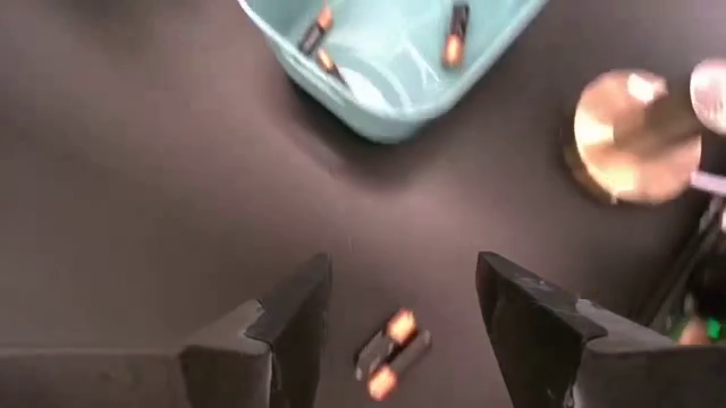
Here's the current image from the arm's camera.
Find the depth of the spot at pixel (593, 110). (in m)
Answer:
0.278
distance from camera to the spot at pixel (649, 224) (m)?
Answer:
0.304
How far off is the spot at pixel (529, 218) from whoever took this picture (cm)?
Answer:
30.0
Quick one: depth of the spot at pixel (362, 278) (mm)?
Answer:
291
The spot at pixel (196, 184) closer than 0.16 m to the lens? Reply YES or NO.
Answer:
NO
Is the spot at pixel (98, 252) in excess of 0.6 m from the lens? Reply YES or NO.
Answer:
NO
